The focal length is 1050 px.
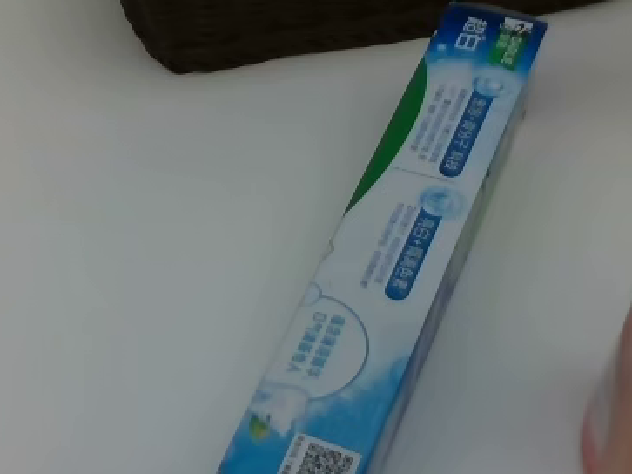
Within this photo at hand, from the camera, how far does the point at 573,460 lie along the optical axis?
1.234ft

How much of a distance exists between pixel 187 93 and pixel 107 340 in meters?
0.140

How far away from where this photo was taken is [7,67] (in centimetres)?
50.7

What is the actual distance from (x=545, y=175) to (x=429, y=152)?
89 millimetres

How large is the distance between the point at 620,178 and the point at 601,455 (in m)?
0.151

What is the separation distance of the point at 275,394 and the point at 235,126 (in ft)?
0.610

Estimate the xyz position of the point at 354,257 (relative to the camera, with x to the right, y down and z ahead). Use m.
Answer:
(0.013, 0.007, 0.362)

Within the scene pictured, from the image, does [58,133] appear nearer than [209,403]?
No

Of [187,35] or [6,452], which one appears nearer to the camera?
[6,452]

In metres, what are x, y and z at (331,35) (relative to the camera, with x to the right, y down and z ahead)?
(0.007, -0.093, 0.503)

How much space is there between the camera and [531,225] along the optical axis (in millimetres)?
445

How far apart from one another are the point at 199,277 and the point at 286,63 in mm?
130

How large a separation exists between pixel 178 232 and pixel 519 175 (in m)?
0.148

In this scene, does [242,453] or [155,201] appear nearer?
[242,453]

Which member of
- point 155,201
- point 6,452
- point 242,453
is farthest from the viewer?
point 155,201

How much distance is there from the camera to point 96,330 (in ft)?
1.350

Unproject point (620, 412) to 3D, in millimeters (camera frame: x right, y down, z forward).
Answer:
(94, 54, 330)

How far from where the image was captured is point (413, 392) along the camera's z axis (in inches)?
15.35

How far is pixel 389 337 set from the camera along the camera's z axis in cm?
34.0

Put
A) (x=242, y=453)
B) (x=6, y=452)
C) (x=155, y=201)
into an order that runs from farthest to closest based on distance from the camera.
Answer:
(x=155, y=201), (x=6, y=452), (x=242, y=453)

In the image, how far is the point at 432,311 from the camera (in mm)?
362

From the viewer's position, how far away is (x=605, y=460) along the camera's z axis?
0.348 metres

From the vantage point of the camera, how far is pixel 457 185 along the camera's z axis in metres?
0.383
